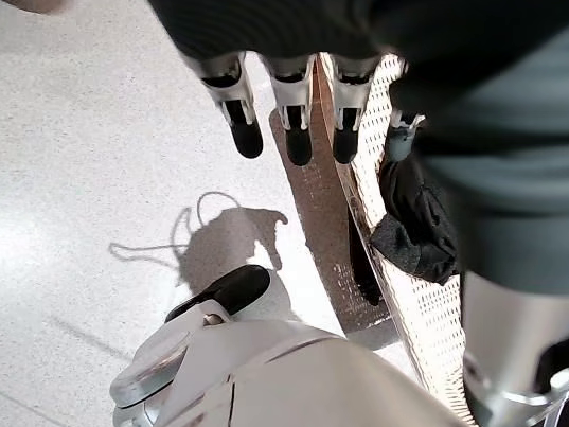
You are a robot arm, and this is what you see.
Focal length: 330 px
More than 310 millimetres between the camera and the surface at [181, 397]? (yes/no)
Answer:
no
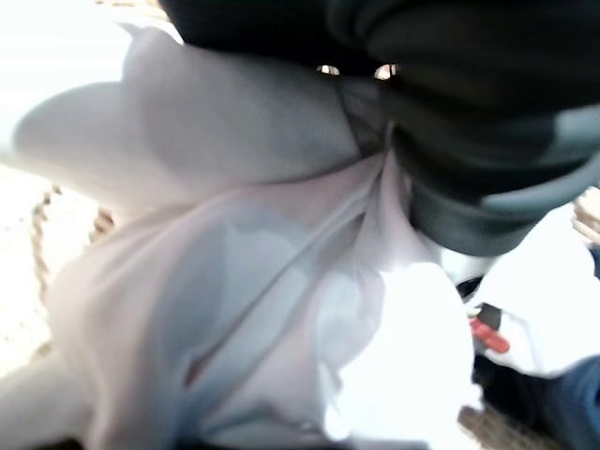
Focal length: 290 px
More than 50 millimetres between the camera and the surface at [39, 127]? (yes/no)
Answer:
yes
